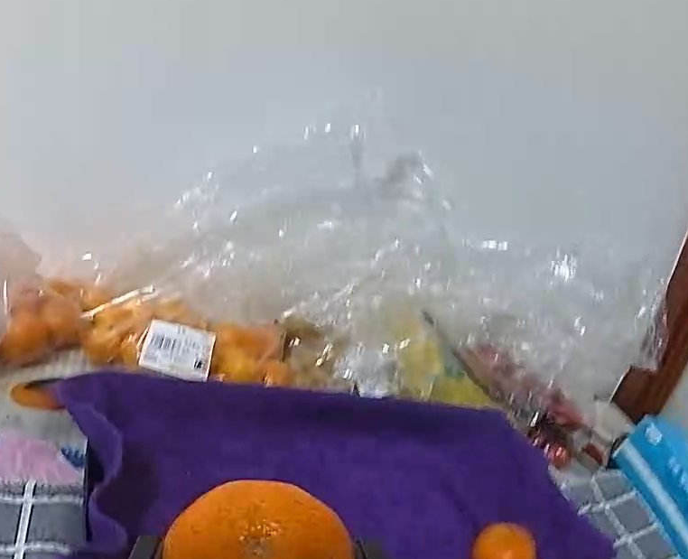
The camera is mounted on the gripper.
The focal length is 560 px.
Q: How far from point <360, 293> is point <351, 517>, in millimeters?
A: 202
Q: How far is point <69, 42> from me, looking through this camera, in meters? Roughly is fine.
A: 0.38
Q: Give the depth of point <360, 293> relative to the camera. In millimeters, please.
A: 474
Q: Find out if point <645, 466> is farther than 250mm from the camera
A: Yes
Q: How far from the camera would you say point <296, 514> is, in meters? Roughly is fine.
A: 0.10
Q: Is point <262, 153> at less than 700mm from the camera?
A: Yes
